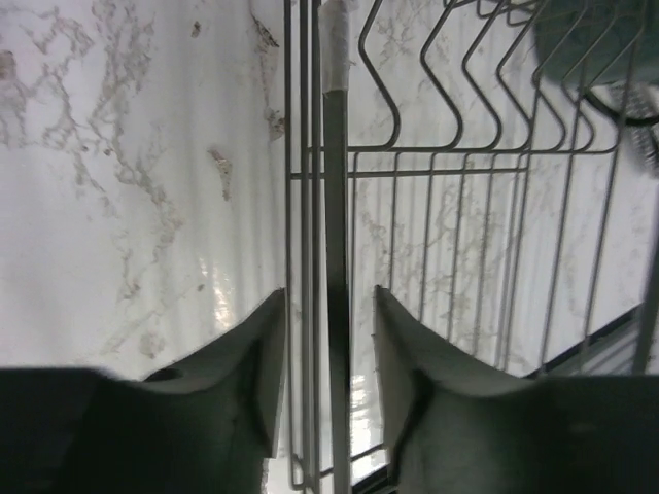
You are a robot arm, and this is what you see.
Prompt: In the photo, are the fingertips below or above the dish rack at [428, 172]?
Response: Below.

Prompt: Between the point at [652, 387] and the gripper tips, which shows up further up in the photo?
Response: The gripper tips.

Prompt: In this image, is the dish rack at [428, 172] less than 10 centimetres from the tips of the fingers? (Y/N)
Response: N.

